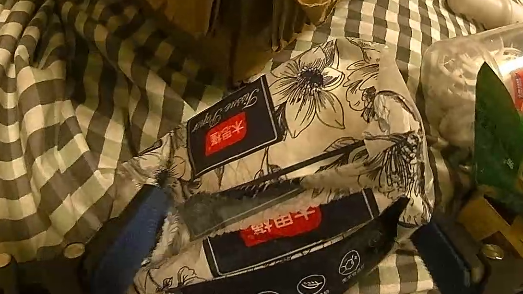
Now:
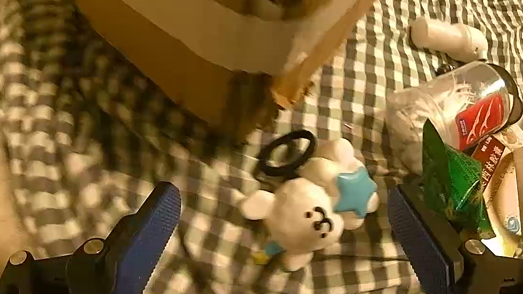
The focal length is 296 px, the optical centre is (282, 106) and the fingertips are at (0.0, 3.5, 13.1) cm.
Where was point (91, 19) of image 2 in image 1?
out of view
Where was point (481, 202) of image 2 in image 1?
out of view
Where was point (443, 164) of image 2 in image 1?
[507, 120]
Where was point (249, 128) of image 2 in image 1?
[251, 57]
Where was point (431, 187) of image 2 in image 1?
[488, 152]
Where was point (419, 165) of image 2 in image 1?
[465, 132]
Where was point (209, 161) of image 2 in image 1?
[193, 101]
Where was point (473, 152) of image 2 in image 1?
out of view
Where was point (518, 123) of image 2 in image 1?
out of view
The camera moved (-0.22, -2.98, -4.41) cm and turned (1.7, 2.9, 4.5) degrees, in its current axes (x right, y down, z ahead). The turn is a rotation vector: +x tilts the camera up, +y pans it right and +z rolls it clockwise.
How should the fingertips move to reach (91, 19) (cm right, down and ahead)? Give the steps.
Match in image 1: out of view, so can't triangulate
Depth by eye ≈ 16.3 cm
Right of the camera ≈ -12.9 cm
Down from the camera ≈ -5.9 cm
From the fingertips = (right, down, depth) − fingertips = (-12.9, -5.9, 16.3) − (0.0, 3.5, 13.1) = (-12.9, -9.4, 3.2) cm
Is that point where the fingertips would close? no
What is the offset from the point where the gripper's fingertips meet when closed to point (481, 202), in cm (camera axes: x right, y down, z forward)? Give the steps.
Match in image 1: out of view, so can't triangulate
Depth by eye ≈ 13.8 cm
Right of the camera ≈ 11.6 cm
Down from the camera ≈ 5.6 cm
From the fingertips = (right, down, depth) − fingertips = (11.6, 5.6, 13.8) − (0.0, 3.5, 13.1) = (11.6, 2.1, 0.7) cm
Is that point where the fingertips would close? no
